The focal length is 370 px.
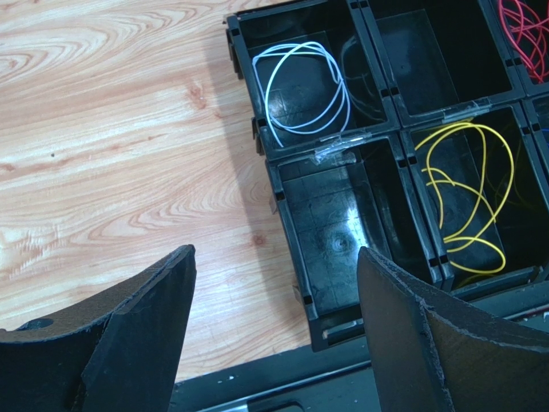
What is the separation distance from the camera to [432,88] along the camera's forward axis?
1.347ft

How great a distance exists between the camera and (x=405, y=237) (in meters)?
0.35

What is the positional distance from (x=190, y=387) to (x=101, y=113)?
0.30 m

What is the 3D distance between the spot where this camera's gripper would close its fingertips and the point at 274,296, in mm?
242

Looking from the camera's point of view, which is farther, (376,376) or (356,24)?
(356,24)

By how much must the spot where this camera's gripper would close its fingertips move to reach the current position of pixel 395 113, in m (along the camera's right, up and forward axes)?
(0.104, 0.100, 0.172)

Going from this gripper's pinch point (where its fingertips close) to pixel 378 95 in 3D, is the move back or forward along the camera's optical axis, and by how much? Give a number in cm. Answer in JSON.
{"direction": "forward", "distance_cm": 17.6}

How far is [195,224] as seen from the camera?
1.269 feet

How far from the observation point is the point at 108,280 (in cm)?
37.6

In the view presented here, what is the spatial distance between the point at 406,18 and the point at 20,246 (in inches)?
19.17

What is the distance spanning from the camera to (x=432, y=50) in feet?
1.37

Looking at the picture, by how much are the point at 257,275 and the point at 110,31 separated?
31.2cm

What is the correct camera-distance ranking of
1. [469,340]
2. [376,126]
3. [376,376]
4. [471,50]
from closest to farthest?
[469,340]
[376,376]
[376,126]
[471,50]

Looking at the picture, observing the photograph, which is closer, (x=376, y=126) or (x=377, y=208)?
(x=376, y=126)

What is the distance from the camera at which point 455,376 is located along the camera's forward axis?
2.62 inches

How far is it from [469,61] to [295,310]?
1.020 ft

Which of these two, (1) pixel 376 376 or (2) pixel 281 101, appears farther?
(2) pixel 281 101

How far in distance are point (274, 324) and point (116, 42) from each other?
13.74 inches

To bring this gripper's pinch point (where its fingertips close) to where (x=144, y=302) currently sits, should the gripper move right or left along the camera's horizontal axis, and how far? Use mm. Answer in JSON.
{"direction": "left", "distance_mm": 33}

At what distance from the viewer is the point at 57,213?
382 mm

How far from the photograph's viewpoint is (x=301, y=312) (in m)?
0.38

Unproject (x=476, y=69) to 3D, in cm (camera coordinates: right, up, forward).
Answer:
(20.3, 13.7, 37.0)

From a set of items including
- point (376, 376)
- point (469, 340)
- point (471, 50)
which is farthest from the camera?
point (471, 50)

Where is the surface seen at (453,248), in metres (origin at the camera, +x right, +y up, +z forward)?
(0.191, -0.045, 0.391)

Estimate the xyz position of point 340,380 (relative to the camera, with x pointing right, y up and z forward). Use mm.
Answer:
(67, -178, 373)

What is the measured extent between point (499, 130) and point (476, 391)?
0.35 m

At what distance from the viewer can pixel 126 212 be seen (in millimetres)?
385
